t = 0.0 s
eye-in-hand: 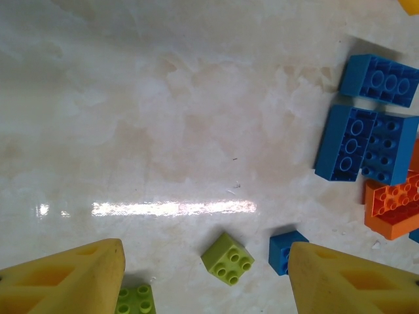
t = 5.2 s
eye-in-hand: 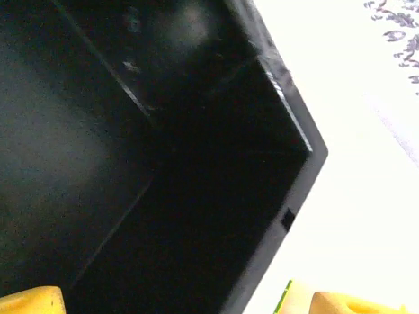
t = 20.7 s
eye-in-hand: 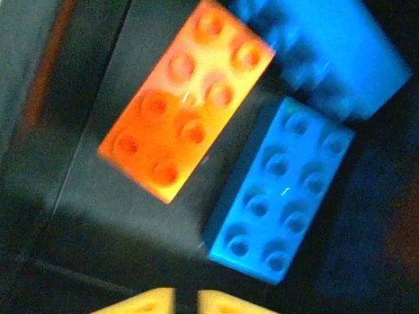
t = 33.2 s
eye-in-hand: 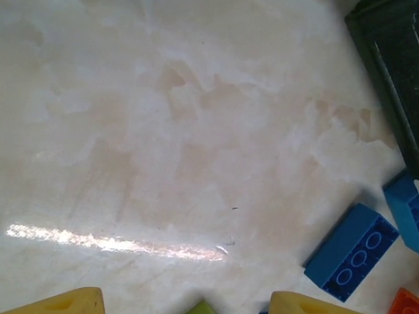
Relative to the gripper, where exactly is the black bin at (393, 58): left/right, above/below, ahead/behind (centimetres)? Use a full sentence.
I can touch the black bin at (393, 58) with my fingertips by moving 10.5 cm to the right, 4.8 cm up and 11.9 cm forward.
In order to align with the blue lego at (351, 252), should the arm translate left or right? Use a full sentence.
Horizontally, the blue lego at (351, 252) is offset from the gripper to the right.
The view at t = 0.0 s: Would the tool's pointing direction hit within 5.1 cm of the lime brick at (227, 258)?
nope
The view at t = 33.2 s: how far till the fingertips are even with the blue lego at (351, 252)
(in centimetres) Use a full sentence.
Looking down the gripper's axis, the fingertips are behind the blue lego at (351, 252) by 12.1 cm.
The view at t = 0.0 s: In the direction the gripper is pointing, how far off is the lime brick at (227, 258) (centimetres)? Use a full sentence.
The forward distance from the fingertips along the approach axis to the lime brick at (227, 258) is 8.7 cm.
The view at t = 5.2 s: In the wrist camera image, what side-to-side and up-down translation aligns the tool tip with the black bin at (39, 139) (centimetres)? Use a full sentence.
The end effector points straight at the black bin at (39, 139) after shifting 6.0 cm to the left and 2.4 cm up.
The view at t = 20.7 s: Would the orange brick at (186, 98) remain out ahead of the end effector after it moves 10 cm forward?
nope
